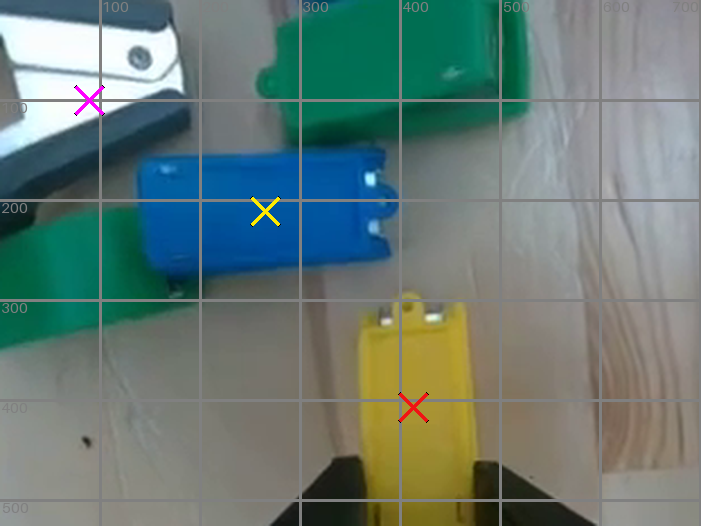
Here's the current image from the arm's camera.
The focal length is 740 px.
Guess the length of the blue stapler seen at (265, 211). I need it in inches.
About 1.5 inches.
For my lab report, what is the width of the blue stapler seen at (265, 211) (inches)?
About 0.7 inches.
